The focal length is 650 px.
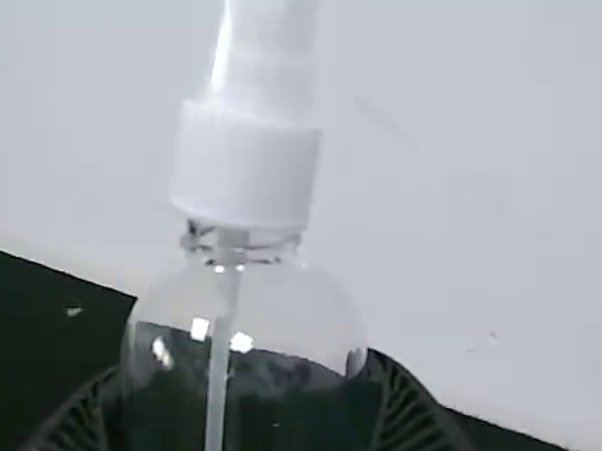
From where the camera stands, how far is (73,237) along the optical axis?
359 millimetres

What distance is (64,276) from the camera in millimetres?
323

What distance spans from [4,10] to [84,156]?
9.3 cm

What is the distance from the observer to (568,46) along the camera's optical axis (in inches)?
9.03

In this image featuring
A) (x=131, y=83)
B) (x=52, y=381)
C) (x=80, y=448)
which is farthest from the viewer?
(x=131, y=83)

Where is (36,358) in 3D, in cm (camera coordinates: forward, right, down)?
(25.3, -10.6, 5.3)

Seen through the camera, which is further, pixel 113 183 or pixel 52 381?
pixel 113 183

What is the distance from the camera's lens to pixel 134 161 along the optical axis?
1.061ft

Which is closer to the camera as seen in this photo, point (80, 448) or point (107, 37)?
point (80, 448)

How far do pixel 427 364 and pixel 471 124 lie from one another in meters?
0.100

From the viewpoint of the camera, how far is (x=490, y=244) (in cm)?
25.3

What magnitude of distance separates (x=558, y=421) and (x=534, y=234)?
7.4cm

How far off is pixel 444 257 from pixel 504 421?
7.1cm

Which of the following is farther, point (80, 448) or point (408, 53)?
point (408, 53)

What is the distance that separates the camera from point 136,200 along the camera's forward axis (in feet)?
1.075

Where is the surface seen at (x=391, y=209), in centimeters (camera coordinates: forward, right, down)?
(26.9, 3.7, -0.7)

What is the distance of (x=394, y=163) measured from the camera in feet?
0.869

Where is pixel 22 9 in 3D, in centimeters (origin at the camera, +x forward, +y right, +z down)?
(34.4, -14.8, -11.4)

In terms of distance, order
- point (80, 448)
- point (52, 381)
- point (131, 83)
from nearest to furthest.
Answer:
1. point (80, 448)
2. point (52, 381)
3. point (131, 83)

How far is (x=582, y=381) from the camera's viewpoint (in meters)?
0.245

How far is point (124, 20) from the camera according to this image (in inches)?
12.32

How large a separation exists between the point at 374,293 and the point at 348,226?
3.1 cm

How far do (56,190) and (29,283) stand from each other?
64mm
